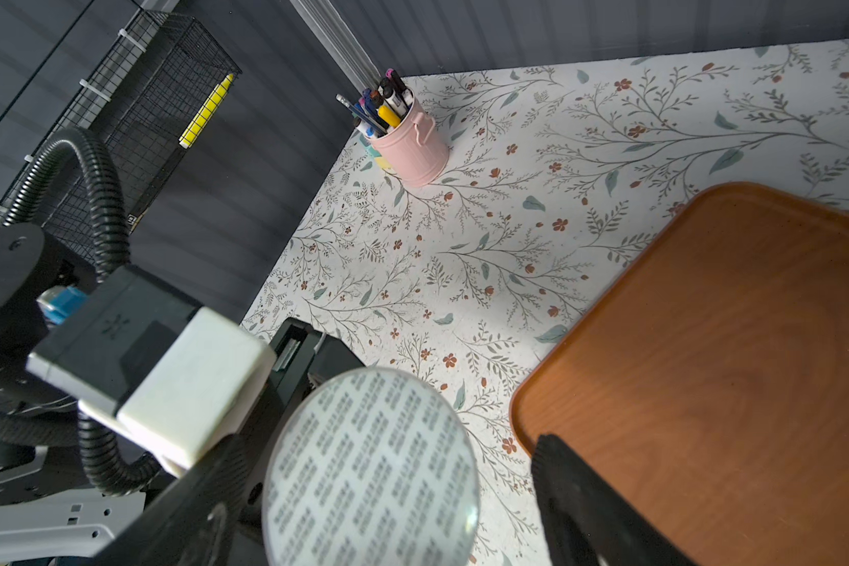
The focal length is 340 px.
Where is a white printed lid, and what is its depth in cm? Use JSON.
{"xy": [373, 487], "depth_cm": 8.4}
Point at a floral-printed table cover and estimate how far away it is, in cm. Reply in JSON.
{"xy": [447, 274], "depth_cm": 47.2}
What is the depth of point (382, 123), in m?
0.496
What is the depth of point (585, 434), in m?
0.310
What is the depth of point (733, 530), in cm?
24.1
